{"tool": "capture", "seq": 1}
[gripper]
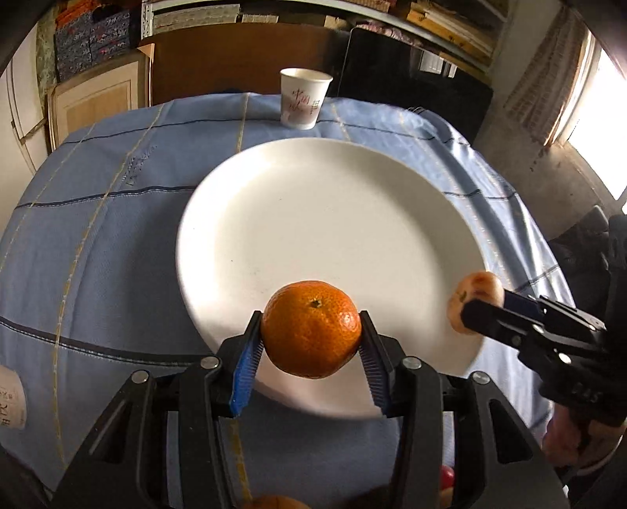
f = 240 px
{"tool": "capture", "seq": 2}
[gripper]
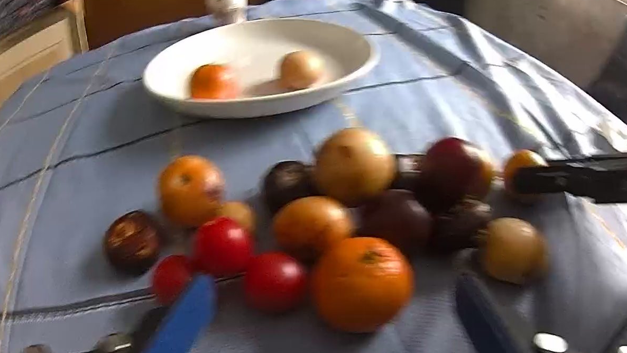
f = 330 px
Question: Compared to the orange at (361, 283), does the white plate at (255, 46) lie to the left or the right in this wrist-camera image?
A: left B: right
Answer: A

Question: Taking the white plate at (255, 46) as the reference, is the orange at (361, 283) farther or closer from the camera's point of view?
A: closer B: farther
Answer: A

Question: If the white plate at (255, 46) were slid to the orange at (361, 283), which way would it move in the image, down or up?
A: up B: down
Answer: B

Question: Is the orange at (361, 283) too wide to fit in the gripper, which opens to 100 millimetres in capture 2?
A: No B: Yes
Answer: A

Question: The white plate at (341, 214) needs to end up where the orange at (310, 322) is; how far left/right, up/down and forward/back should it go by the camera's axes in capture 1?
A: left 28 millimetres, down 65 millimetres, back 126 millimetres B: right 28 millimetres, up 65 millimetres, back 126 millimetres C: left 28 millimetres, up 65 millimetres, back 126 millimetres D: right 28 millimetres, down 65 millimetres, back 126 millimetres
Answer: A

